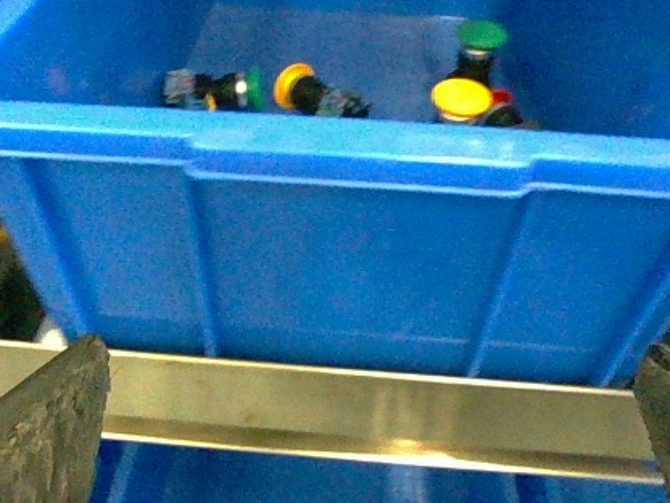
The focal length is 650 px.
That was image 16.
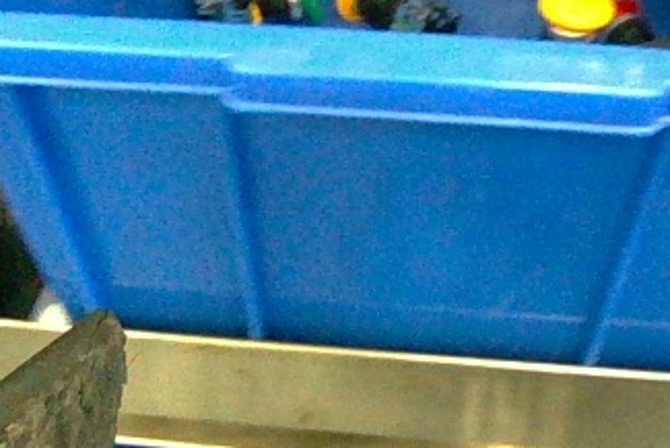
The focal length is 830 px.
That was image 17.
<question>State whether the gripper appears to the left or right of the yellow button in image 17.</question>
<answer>Left</answer>
